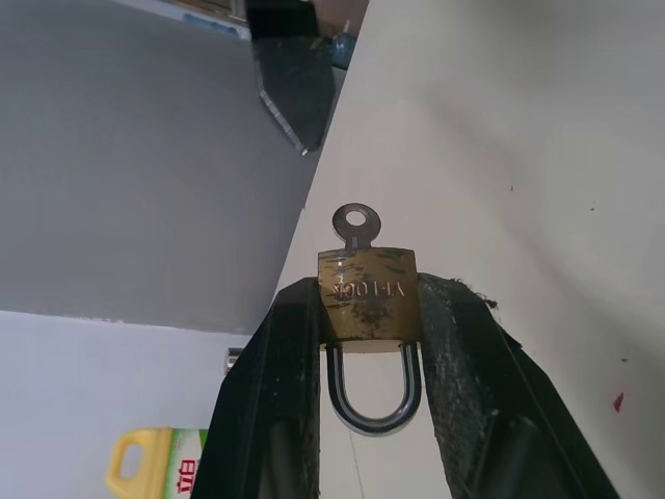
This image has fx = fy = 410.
Can you tell how far point <299, 306> is from the camera in cm?
Answer: 8.1
Tell me the distance from the viewpoint to the brass padlock located at <369, 293>. Answer in cm.
Answer: 9.1
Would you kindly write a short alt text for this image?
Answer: Black gripper jaws holding a scuffed padlock with its key inserted.
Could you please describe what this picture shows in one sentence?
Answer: A dark two-fingered gripper holds a worn brass-coloured padlock with a key in it above a pale surface, with a grey panel and part of a yellow-handled container off to the left.
